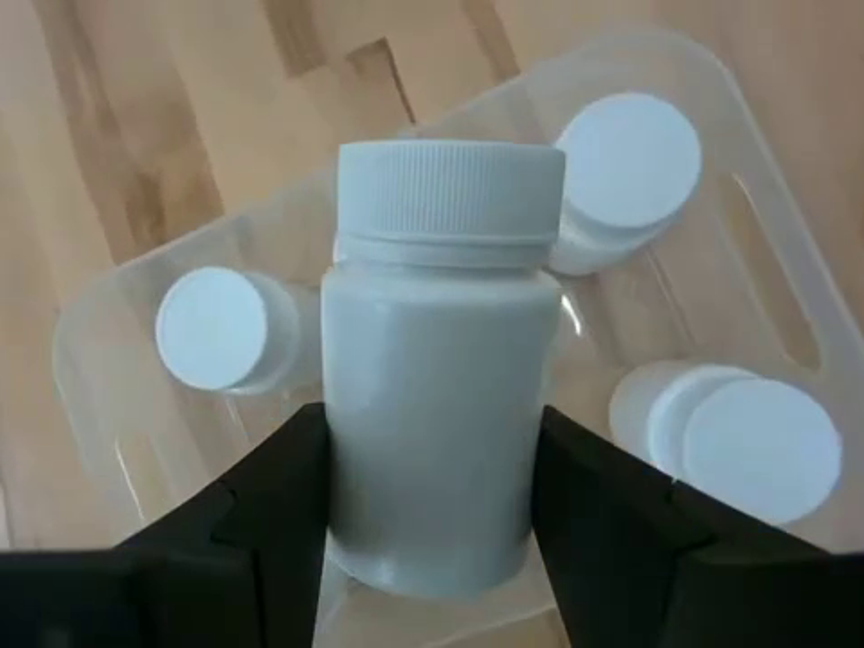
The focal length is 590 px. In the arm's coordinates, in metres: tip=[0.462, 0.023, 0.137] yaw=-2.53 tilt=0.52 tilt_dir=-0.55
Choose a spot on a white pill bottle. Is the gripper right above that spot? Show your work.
White pill bottle: pixel (436, 360)
Where the gripper would land: (427, 431)
Error right in the picture ≈ 0.005 m
Error up in the picture ≈ 0.011 m
Picture right, in the arm's axes = (cos(yaw), sin(yaw)) = (cos(-2.53), sin(-2.53)) = (-0.819, -0.574)
Picture up, in the arm's axes = (-sin(yaw), cos(yaw)) = (0.574, -0.819)
Move = error right × picture right + error up × picture up = 0.005 × (-0.819, -0.574) + 0.011 × (0.574, -0.819) = (0.002, -0.012) m
Goal = tip + move = (0.462, 0.023) + (0.002, -0.012) = (0.464, 0.011) m
Distance to move = √(0.002² + (-0.012)²) = 0.012 m
Lined up (within 0.02 m)? 0.012 < 0.02, so yes
